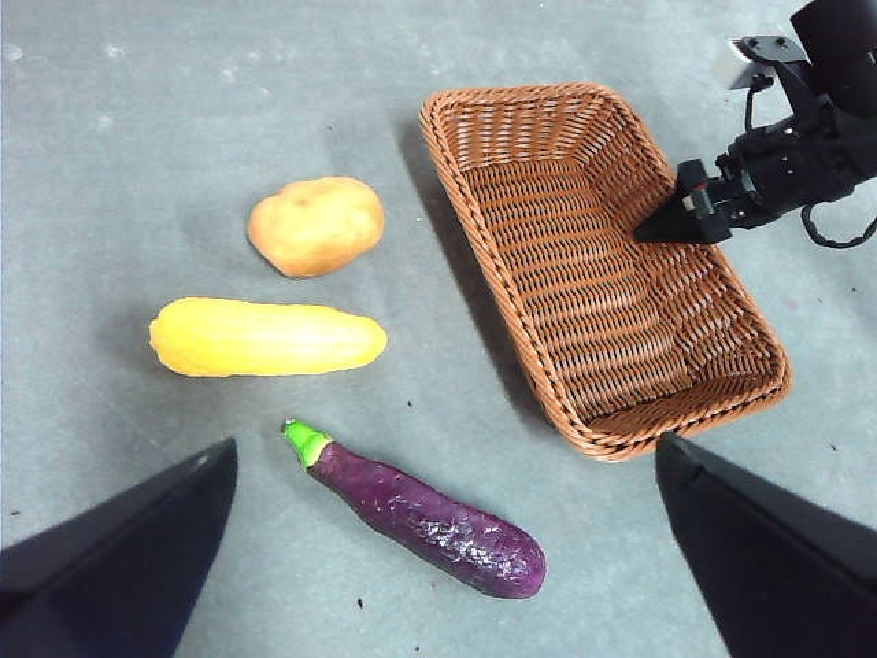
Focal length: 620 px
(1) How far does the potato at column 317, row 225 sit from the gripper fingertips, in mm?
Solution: 285 mm.
